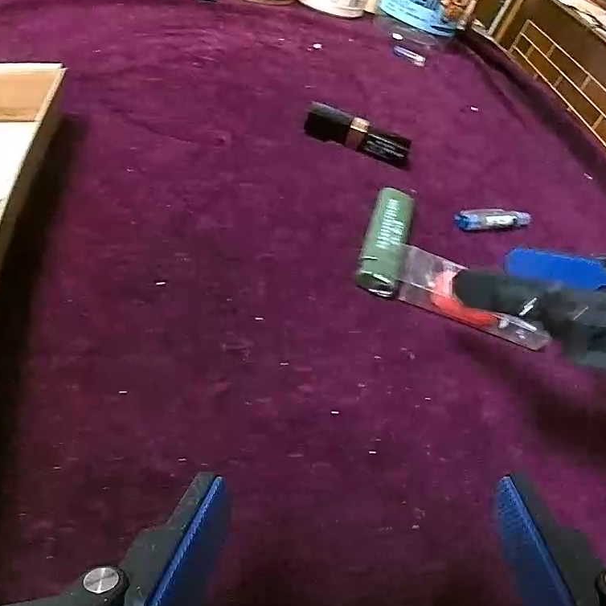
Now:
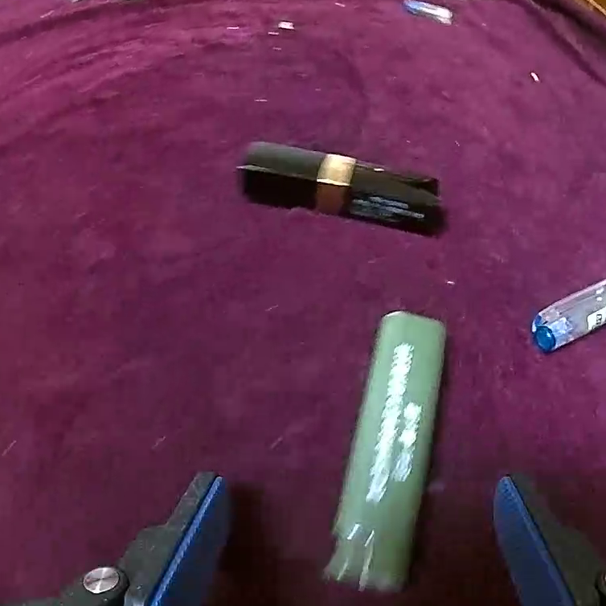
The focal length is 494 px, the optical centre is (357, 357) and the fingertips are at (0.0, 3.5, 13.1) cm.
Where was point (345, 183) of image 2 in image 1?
[364, 131]
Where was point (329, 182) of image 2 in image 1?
[356, 129]
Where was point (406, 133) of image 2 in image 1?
[391, 123]
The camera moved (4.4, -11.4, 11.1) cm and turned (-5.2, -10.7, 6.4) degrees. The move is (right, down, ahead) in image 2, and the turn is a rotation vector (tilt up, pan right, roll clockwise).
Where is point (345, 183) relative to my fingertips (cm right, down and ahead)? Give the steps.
Same point in image 1: (364, 131)
Lens distortion: too large to triangulate
Depth ≈ 16.7 cm
Right of the camera ≈ -0.4 cm
Down from the camera ≈ -6.1 cm
From the fingertips = (right, down, depth) - fingertips = (-0.4, -6.1, 16.7) - (0.0, 3.5, 13.1) = (-0.4, -9.6, 3.6) cm
Would the fingertips close on that exact spot? no
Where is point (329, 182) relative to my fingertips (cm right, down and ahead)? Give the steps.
Same point in image 1: (356, 129)
Lens distortion: too large to triangulate
Depth ≈ 16.7 cm
Right of the camera ≈ -1.0 cm
Down from the camera ≈ -6.2 cm
From the fingertips = (right, down, depth) - fingertips = (-1.0, -6.2, 16.7) - (0.0, 3.5, 13.1) = (-1.0, -9.7, 3.6) cm
Would the fingertips close on that exact spot? no
